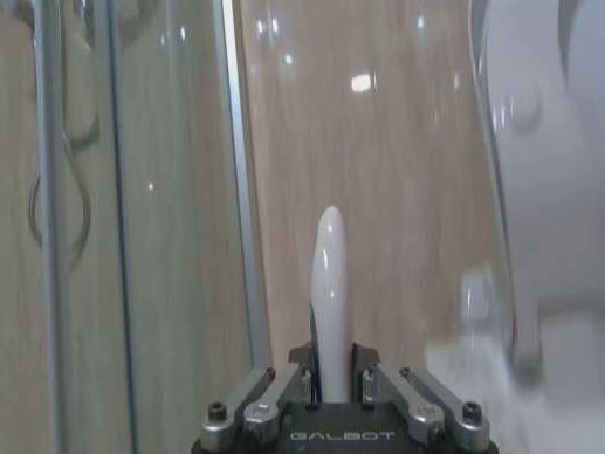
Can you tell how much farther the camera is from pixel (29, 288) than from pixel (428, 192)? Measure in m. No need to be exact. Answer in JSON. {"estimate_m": 0.18}
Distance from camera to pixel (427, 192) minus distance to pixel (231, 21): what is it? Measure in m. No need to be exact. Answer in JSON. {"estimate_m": -0.12}
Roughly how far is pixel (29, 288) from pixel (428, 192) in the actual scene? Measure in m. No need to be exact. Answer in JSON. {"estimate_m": 0.93}
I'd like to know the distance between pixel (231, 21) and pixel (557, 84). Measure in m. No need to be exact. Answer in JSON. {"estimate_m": 0.67}
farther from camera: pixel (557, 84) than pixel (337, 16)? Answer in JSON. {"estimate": false}
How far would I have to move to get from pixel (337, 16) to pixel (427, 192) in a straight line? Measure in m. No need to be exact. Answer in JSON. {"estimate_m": 0.35}
